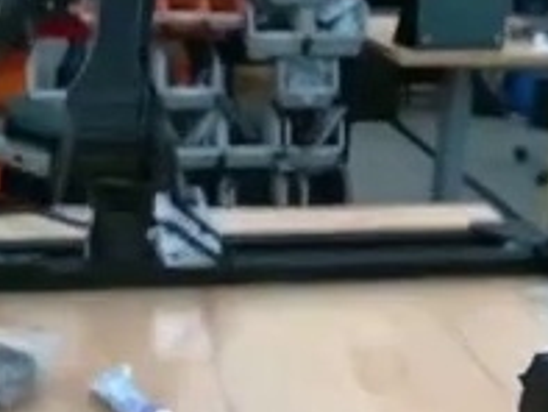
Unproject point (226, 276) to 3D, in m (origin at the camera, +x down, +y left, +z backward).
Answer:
(0.058, 0.041, -0.737)

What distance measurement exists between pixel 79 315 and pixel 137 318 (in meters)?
0.045

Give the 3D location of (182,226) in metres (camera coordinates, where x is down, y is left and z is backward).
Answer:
(0.018, 0.080, -0.756)

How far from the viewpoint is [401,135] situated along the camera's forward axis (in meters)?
4.164

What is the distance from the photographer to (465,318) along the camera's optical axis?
70.4 cm

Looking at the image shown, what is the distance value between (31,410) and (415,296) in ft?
1.082

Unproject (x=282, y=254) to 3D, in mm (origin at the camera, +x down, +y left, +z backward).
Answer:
(42, -4, -768)

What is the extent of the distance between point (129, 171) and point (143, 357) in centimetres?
15.2

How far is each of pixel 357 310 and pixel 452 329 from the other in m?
0.071

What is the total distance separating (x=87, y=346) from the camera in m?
0.628

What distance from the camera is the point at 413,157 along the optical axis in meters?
3.841

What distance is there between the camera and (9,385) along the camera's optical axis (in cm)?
54.6

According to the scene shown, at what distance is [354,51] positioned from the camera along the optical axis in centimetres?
232.1

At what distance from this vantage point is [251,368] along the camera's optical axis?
2.010 feet

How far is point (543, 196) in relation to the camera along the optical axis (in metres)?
3.557

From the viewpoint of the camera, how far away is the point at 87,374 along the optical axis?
591mm
